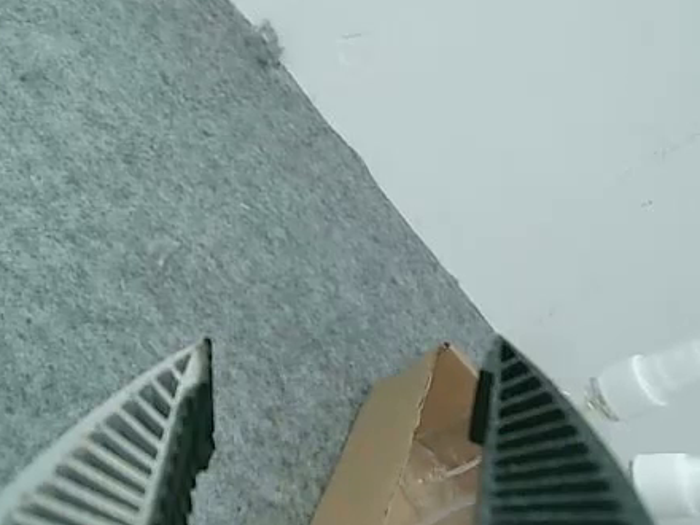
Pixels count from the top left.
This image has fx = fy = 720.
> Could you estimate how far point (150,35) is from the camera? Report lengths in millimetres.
Looks like 466 millimetres.
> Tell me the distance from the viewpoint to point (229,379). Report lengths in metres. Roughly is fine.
Around 0.34 metres.
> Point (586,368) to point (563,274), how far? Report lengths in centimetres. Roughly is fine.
Roughly 8 centimetres.
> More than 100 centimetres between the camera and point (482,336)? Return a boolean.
False
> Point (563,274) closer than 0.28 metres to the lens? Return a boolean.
False
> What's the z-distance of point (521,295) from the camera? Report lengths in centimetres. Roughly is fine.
Its depth is about 59 centimetres.
